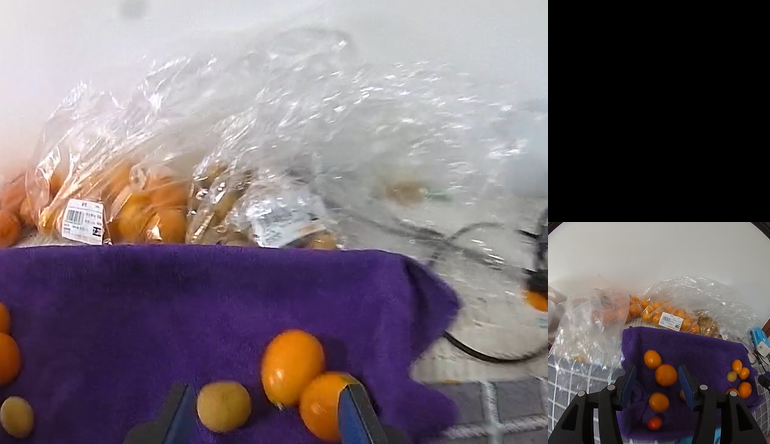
**Tell me the distance from the viewpoint to the yellow-green fruit at (223, 406).**
It's 168 mm away.

**The purple towel at (186, 303) is less than 140 mm from camera, true?**
Nope

**Please compare the spot at (178, 426) and the spot at (50, 425) and say which is nearer to the camera.**
Pretty sure it's the spot at (178, 426).

**At what distance from the camera does the spot at (414, 393) appear?**
The camera is 147 mm from the spot at (414, 393).

**Estimate how far from the lens the spot at (20, 120) is.**
That's 365 mm.

